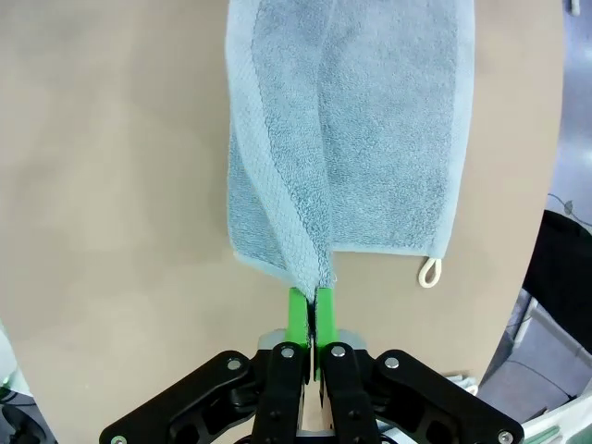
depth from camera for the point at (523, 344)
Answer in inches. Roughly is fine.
~63 in.
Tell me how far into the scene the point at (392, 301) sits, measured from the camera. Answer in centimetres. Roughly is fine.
~30 cm.
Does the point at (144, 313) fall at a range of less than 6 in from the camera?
Nope.
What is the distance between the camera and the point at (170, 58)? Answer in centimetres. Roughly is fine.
~21 cm.
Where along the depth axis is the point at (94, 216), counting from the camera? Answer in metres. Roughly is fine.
~0.24 m.
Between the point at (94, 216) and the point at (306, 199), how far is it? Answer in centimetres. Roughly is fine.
~20 cm.
